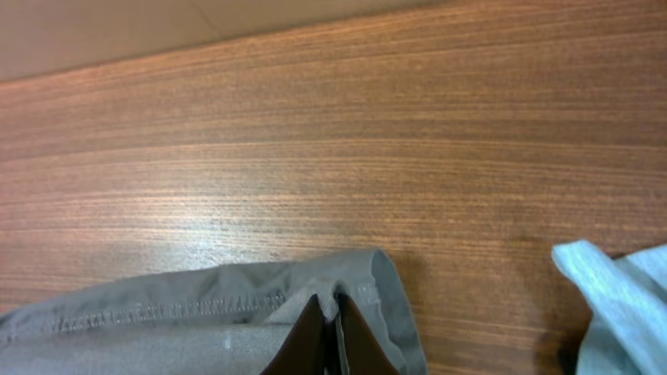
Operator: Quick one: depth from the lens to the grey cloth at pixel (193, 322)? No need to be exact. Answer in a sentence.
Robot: The grey cloth at pixel (193, 322) lies at roughly 225 mm from the camera.
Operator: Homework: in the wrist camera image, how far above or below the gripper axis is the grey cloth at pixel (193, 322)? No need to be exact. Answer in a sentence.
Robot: According to the wrist camera, the grey cloth at pixel (193, 322) sits relative to the claw's center line at 105 mm down.
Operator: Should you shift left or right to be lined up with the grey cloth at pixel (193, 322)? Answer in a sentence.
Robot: To grasp the grey cloth at pixel (193, 322), the jaws have to slide left.
